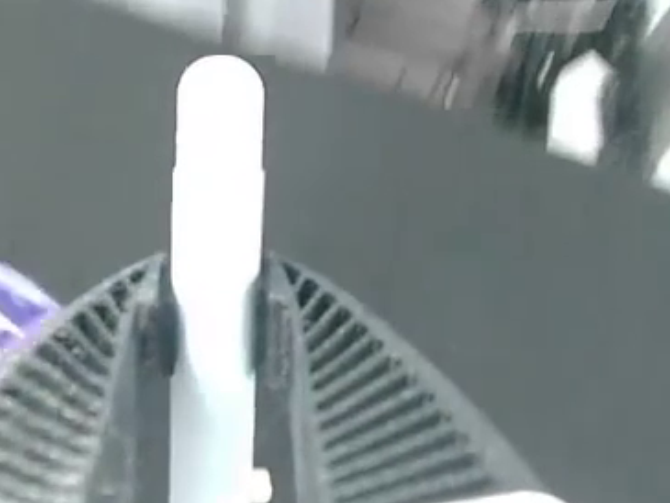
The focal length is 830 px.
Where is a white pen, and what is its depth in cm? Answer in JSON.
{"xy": [217, 235], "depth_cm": 11.9}
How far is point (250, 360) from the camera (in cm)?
12.6
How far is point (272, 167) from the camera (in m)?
0.43
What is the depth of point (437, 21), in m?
1.40
